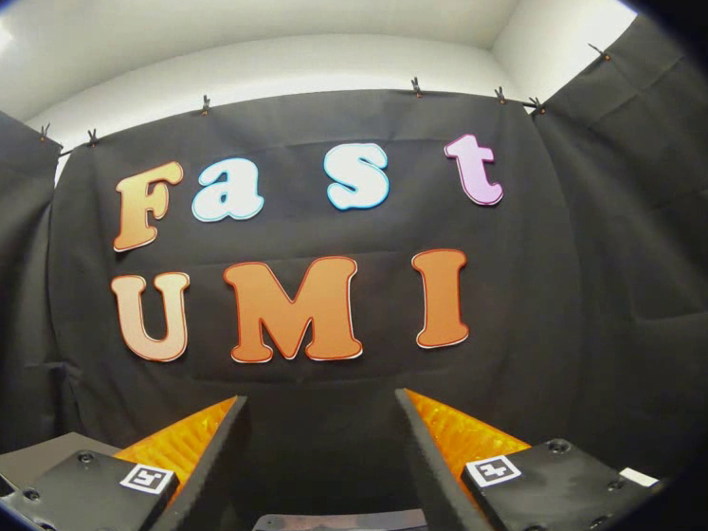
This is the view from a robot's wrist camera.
For this image, determine the depth of pixel column 240, row 394.
The z-distance from the camera to pixel column 240, row 394 is 79.1 centimeters.
For this image, determine the depth of pixel column 388, row 206.
The z-distance from the camera to pixel column 388, row 206 is 92.9 centimeters.
For this image, determine the depth of pixel column 358, row 408.
The z-distance from the camera to pixel column 358, row 408 is 80.6 centimeters.
For this image, determine the depth of pixel column 263, row 442.
The z-distance from the camera to pixel column 263, row 442 is 77.1 centimeters.
For this image, determine the depth of pixel column 206, row 263.
The z-distance from the camera to pixel column 206, row 263 is 85.8 centimeters.
For this image, determine the depth of pixel column 99, row 173.
The z-distance from the camera to pixel column 99, row 173 is 91.0 centimeters.
Need depth of pixel column 122, row 319 from the camera.
Pixel column 122, row 319 sits 81.1 centimeters from the camera.
